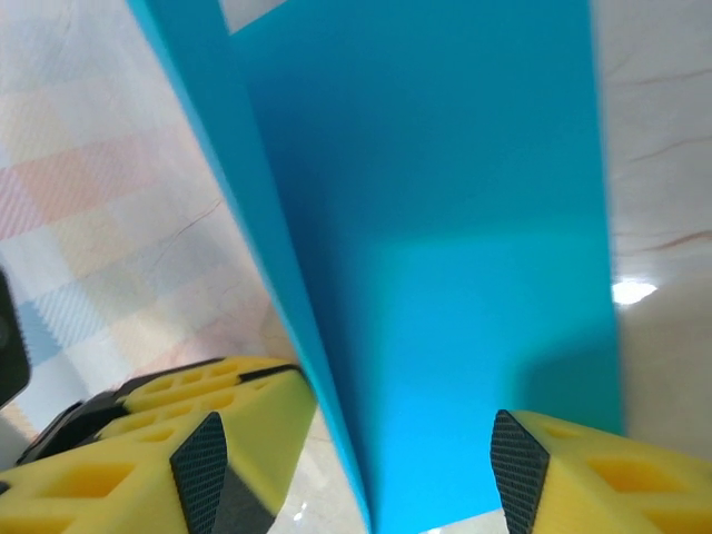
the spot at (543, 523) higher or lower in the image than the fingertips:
lower
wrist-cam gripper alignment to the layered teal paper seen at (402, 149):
right 0.9 centimetres, then up 5.5 centimetres
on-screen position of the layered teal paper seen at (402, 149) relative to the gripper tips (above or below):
above
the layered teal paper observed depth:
8.7 centimetres
